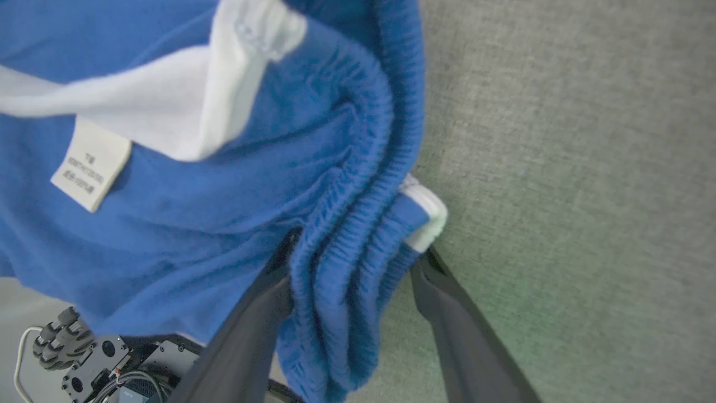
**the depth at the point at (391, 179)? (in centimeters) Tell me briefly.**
From where the picture was taken, the point at (391, 179) is about 7.6 centimeters away.

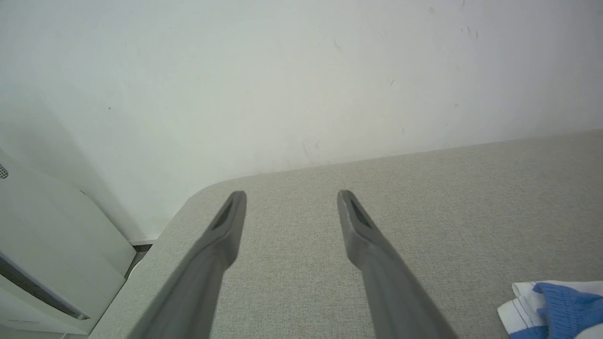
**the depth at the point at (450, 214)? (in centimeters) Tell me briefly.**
From where the picture was taken, the point at (450, 214) is about 30.3 centimeters away.

